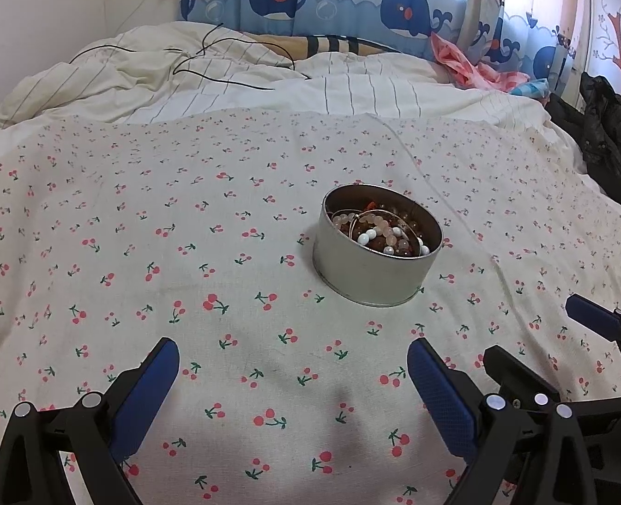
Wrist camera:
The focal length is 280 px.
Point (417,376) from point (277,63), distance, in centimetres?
~90.2 centimetres.

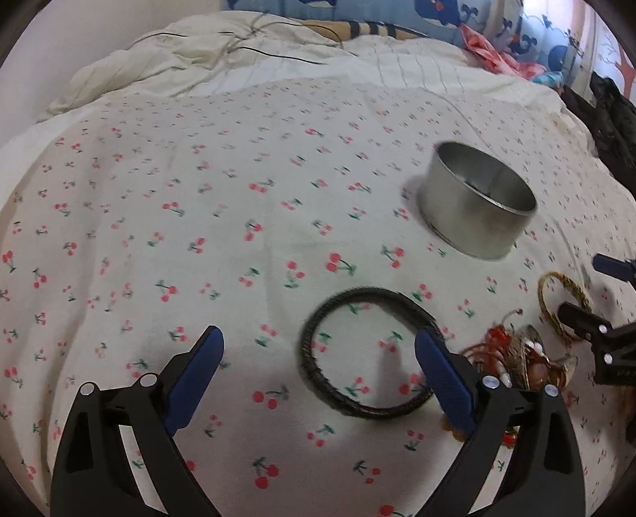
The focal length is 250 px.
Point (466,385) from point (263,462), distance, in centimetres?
~9.8 centimetres.

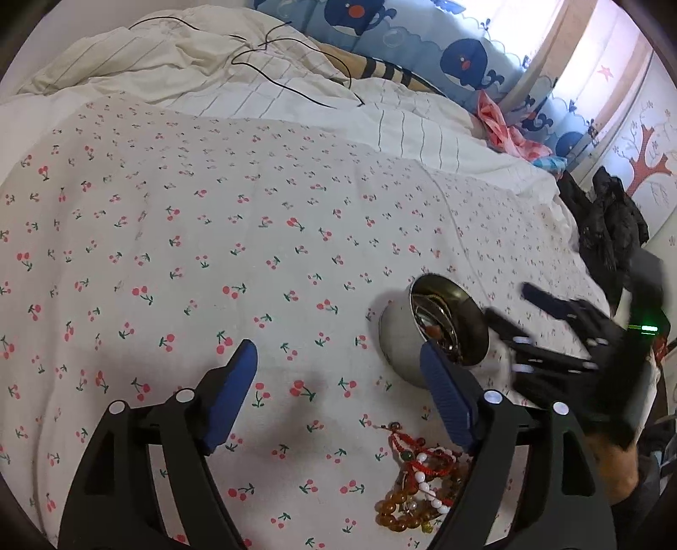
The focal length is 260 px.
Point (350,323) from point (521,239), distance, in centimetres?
~45.5 centimetres.

